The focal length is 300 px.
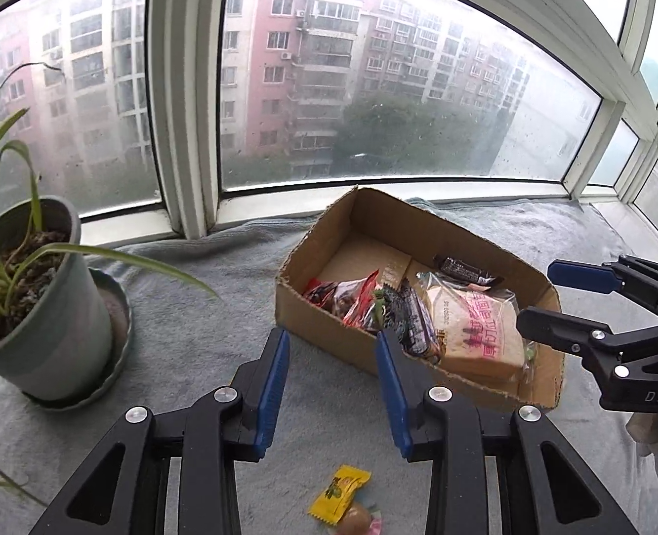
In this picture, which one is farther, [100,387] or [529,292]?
[529,292]

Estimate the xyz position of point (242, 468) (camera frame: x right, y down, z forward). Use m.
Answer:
(-0.062, 0.144, 0.176)

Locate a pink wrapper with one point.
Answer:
(356,520)

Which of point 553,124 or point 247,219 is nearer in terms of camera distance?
point 247,219

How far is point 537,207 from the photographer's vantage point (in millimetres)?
522

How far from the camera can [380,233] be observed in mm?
348

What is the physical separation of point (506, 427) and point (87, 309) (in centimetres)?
24.8

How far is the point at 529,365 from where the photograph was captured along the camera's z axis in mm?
236

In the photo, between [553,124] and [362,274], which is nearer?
[362,274]

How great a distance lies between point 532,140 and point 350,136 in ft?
1.334

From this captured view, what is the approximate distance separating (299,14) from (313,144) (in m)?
0.158

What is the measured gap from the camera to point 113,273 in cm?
25.9

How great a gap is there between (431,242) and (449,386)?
17.6 centimetres

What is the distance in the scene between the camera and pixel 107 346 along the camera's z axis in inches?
7.84

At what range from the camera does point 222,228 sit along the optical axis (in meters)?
0.327

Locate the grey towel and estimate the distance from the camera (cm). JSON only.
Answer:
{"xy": [190, 336], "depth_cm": 23.9}

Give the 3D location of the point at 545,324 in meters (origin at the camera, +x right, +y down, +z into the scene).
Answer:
(0.105, 0.029, 0.119)

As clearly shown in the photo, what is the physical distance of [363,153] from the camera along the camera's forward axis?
1.226 ft

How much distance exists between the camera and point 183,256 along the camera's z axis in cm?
29.2
